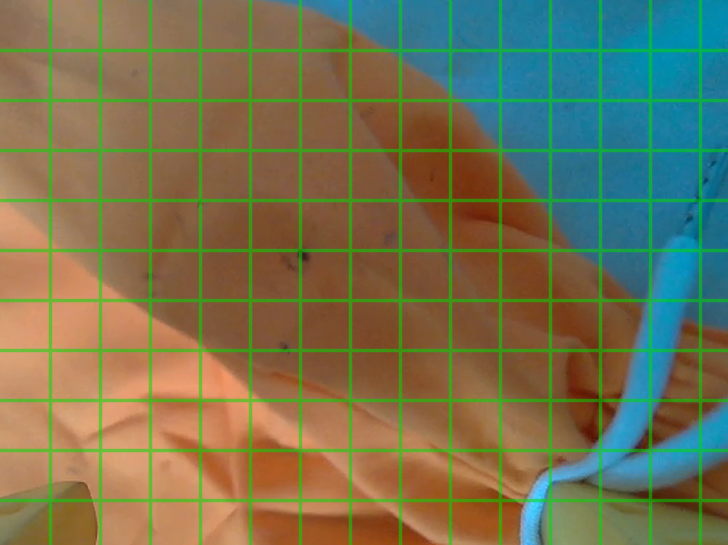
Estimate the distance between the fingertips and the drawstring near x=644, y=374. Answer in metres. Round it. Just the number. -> 0.06
